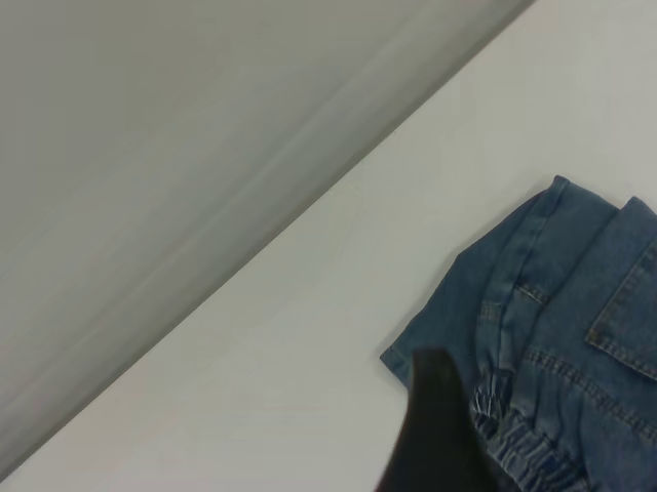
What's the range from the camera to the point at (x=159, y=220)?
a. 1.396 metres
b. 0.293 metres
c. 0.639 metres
c.
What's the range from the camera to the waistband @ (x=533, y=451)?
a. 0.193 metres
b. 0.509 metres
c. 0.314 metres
b.
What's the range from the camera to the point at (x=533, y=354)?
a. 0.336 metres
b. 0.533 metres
b.
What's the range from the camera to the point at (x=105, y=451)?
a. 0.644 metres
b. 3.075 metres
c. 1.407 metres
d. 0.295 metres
a.
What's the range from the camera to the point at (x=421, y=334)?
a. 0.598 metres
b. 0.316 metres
a.
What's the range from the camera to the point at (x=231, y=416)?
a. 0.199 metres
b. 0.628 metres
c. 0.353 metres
b.
